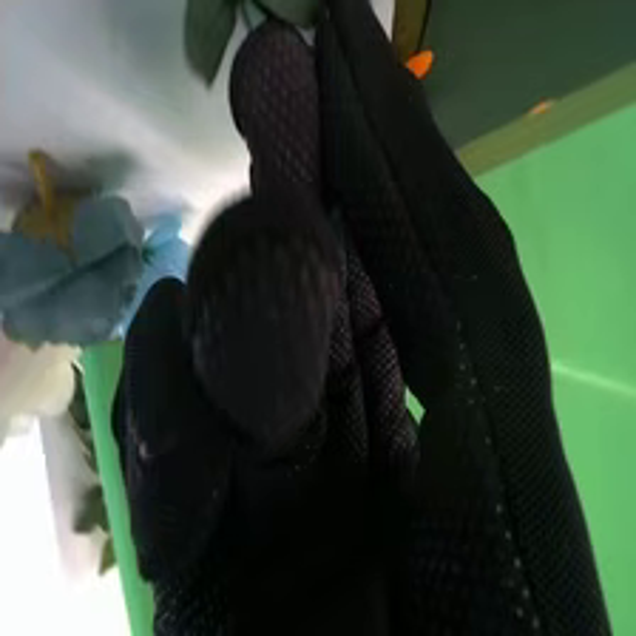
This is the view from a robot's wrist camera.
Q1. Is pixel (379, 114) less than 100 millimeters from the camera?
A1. yes

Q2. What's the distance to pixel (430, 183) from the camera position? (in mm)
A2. about 67 millimeters

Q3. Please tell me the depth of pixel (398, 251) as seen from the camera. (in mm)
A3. about 68 millimeters

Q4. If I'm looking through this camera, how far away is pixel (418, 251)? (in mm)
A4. about 65 millimeters

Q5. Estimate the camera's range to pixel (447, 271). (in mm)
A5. about 63 millimeters

